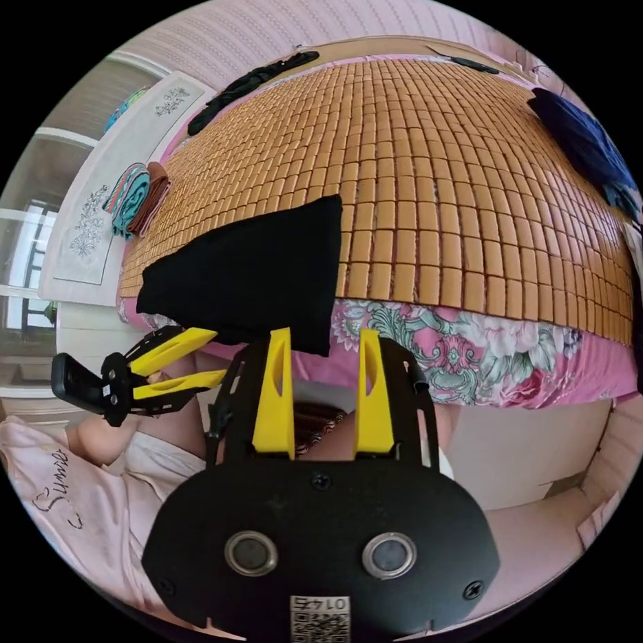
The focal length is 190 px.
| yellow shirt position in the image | Not in frame |
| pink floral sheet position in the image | <473, 356> |
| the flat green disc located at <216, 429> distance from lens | Not found |
